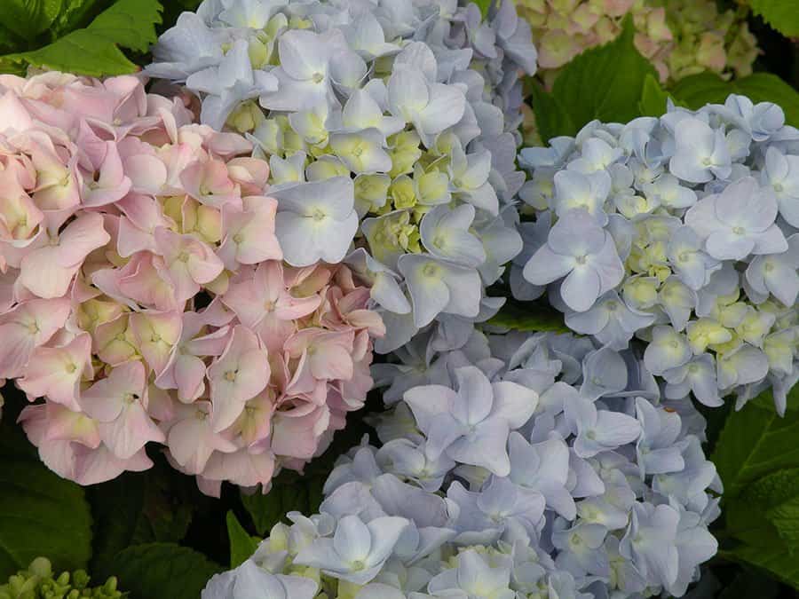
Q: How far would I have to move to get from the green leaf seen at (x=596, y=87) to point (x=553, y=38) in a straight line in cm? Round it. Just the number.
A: 4
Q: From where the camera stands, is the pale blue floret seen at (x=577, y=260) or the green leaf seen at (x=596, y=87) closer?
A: pale blue floret
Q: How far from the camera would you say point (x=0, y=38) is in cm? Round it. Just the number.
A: 68
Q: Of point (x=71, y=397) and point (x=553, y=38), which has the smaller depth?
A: point (x=71, y=397)
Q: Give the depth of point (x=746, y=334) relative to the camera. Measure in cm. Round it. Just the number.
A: 66
